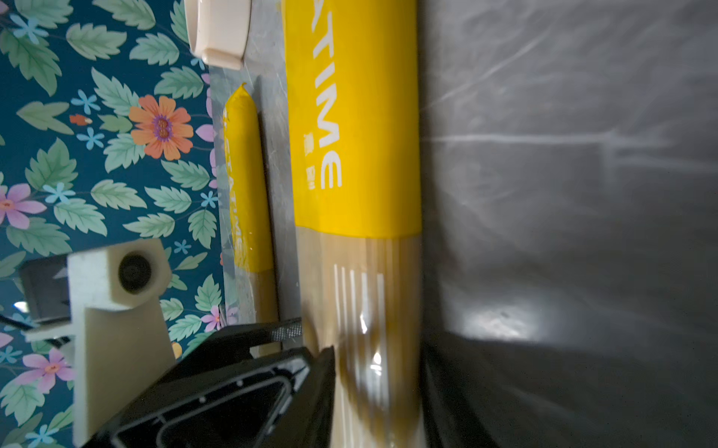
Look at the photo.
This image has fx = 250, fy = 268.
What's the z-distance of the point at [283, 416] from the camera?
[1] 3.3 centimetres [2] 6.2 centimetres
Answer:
[2] 6.2 centimetres
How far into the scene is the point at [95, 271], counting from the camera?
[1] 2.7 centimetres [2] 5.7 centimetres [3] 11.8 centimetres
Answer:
[3] 11.8 centimetres
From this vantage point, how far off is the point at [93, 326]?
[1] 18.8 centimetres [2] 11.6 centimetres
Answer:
[2] 11.6 centimetres
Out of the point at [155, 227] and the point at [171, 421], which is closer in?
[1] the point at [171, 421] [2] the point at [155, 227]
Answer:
[1] the point at [171, 421]
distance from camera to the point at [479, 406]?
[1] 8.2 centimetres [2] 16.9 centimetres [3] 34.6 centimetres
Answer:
[1] 8.2 centimetres
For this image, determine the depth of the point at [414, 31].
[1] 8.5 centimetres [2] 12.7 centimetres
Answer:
[1] 8.5 centimetres
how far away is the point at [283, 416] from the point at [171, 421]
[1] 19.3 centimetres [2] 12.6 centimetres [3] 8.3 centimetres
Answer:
[3] 8.3 centimetres
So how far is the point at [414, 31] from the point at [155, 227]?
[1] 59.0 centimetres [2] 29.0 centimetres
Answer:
[1] 59.0 centimetres
